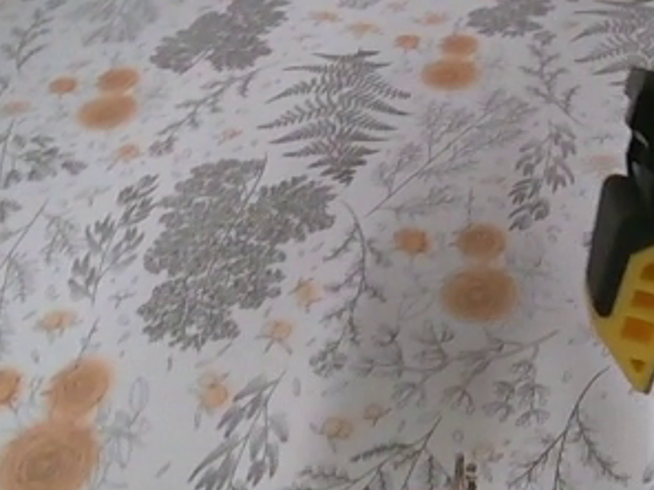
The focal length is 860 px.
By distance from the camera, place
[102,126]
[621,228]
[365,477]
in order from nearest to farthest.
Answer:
[621,228], [365,477], [102,126]

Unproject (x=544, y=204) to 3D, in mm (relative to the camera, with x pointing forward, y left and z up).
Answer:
(494, -128, 24)

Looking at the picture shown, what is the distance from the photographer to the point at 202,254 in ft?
1.62

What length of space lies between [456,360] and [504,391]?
3.0 cm

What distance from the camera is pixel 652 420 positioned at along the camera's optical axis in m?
0.38

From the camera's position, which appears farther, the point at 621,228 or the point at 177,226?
the point at 177,226

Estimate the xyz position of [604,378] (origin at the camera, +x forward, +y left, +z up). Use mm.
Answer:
(398, -132, -64)

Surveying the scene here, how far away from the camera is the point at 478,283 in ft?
1.49

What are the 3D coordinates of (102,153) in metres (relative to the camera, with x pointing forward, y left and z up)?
(0.579, 0.143, 0.060)

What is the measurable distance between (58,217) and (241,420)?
19.9cm

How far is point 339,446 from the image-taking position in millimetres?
389

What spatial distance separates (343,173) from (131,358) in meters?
0.17

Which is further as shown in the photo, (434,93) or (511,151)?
(434,93)

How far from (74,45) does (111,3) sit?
68mm

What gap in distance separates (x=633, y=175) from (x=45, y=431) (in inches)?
11.59

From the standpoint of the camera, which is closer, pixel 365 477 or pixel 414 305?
pixel 365 477

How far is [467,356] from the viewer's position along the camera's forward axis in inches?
16.48

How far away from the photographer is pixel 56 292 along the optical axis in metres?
0.48

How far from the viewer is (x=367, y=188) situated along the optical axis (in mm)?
523

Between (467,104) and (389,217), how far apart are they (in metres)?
0.12

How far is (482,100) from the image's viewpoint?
1.900 feet

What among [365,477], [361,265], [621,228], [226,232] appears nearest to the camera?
[621,228]

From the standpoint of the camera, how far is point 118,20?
0.71 metres
